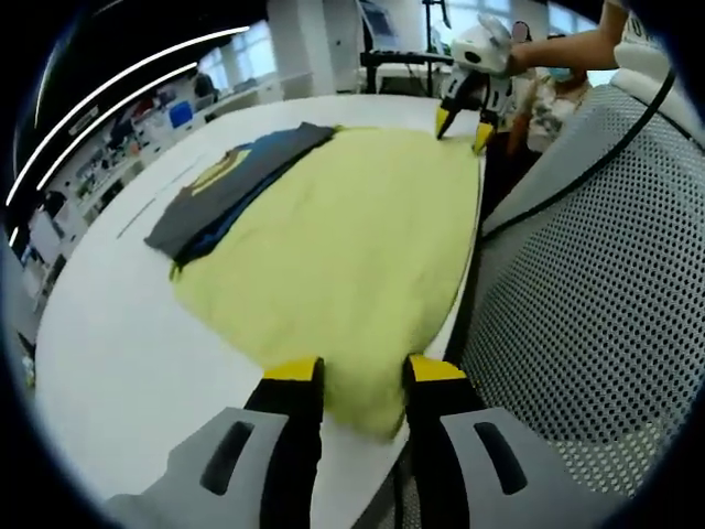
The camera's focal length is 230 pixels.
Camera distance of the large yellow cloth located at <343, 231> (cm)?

20.3

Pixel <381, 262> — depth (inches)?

6.9

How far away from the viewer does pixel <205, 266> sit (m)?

0.194

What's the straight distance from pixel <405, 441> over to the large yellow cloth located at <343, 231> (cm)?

16.7

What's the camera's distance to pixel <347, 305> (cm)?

15.4

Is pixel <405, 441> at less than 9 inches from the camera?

yes

